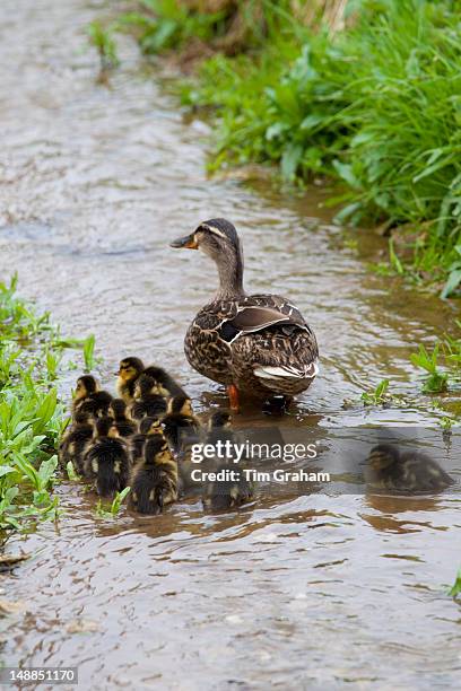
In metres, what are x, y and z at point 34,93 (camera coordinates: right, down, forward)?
(-1.88, -2.43, 22.77)

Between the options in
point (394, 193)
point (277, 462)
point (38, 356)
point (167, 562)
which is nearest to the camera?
point (167, 562)

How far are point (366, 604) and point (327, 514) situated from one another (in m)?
1.39

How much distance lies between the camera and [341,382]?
11.9 meters

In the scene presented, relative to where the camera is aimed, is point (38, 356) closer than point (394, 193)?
Yes

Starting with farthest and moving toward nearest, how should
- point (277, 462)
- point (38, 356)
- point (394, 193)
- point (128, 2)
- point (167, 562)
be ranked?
point (128, 2) > point (394, 193) > point (38, 356) > point (277, 462) > point (167, 562)

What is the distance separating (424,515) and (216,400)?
10.1 ft

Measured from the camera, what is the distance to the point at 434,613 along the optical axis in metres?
7.60

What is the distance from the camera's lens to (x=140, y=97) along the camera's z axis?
73.8ft

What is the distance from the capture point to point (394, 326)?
1323 cm

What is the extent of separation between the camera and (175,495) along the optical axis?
9.53 meters

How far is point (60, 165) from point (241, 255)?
21.0 feet

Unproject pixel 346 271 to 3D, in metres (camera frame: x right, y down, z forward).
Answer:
(0.73, -0.47, 14.94)

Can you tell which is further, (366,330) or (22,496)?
(366,330)

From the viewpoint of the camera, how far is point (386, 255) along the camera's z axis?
15352 mm

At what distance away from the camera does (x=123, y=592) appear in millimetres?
8000

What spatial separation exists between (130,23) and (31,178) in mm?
8742

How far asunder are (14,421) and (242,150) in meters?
8.95

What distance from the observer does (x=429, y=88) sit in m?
14.8

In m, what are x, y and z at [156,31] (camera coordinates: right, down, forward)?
(-0.80, -3.38, 25.45)

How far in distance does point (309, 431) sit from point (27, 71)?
13798 mm

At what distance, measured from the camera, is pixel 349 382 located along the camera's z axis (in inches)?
469
